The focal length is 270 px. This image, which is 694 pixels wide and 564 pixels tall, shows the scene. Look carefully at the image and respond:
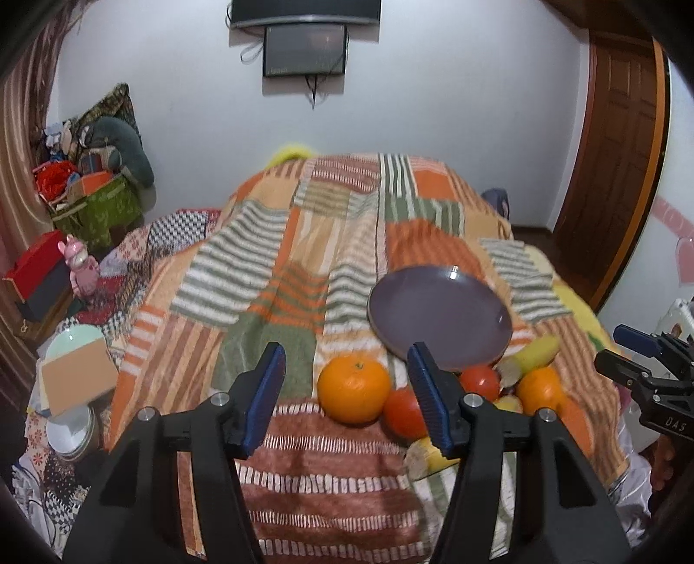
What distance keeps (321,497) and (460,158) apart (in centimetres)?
173.6

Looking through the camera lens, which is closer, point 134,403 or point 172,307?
point 134,403

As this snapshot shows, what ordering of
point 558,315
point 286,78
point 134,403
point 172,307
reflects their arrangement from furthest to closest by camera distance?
point 286,78 > point 558,315 > point 172,307 > point 134,403

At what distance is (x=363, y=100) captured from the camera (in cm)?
116.2

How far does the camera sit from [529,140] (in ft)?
4.495

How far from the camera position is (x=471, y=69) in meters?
1.060

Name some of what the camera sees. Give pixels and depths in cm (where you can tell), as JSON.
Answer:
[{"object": "empty purple plate", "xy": [438, 321], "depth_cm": 32.6}, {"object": "tomato", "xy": [404, 412], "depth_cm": 18.5}, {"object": "board", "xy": [76, 369]}, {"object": "wooden door", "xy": [616, 152]}, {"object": "red box", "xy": [37, 278]}, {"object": "green basket", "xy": [102, 208]}]

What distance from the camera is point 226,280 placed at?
13.92 inches

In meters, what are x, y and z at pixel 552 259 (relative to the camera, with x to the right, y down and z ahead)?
(1.610, -0.160, 1.639)

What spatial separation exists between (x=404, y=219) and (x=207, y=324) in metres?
0.423

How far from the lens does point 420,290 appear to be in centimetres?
36.6

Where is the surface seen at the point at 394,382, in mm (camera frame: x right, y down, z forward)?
(47, 104, 254)

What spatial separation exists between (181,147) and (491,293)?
5.089 feet

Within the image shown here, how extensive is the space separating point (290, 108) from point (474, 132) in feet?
3.577

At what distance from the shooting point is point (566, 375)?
0.821 feet

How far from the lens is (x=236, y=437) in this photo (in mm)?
62

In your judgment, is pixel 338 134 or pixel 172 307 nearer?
pixel 172 307

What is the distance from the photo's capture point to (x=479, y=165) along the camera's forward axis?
1474 millimetres
